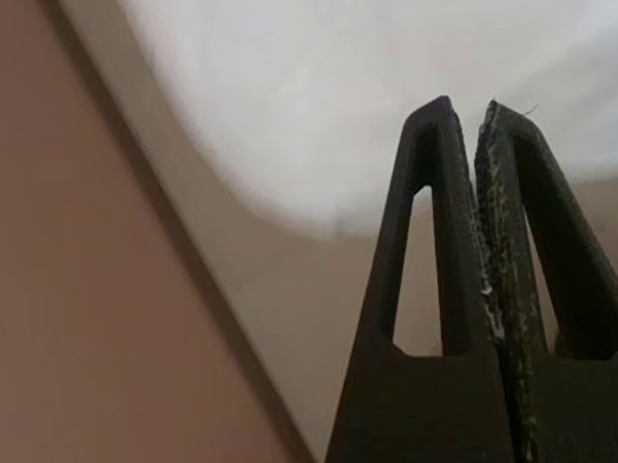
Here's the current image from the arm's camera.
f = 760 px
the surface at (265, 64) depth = 42.0 cm
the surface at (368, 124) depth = 40.4 cm
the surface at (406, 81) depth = 37.8 cm
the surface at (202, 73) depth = 44.9 cm
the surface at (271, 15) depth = 40.3 cm
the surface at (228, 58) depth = 43.2 cm
